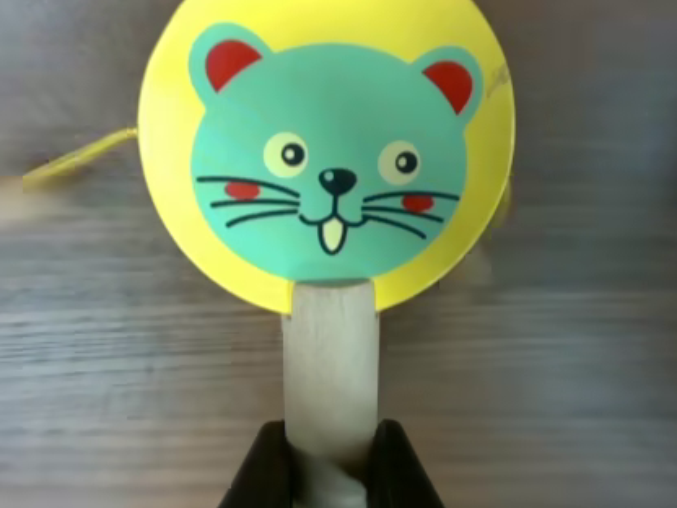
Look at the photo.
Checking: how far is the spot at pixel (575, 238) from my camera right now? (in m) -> 0.127 m
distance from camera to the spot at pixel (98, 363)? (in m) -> 0.121 m
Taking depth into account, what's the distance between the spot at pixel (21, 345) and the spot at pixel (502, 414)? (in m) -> 0.121 m
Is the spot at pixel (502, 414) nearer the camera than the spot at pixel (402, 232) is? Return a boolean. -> false
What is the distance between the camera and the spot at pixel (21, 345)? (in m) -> 0.117 m
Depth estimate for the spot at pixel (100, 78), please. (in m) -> 0.100 m
